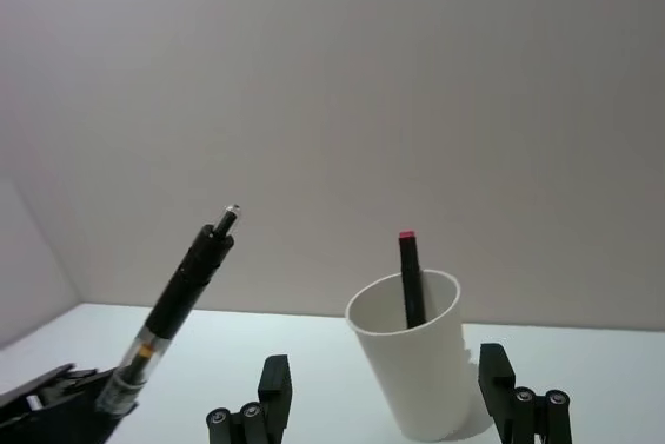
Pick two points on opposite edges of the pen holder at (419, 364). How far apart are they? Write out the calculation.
Physical span ≈ 12.4 cm
Edge pixels: (390, 275), (462, 424)
Span in the image = √((462 − 390)² + (424 − 275)²) = 165 px
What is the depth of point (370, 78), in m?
0.418
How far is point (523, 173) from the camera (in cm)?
38.9
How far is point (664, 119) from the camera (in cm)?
32.2
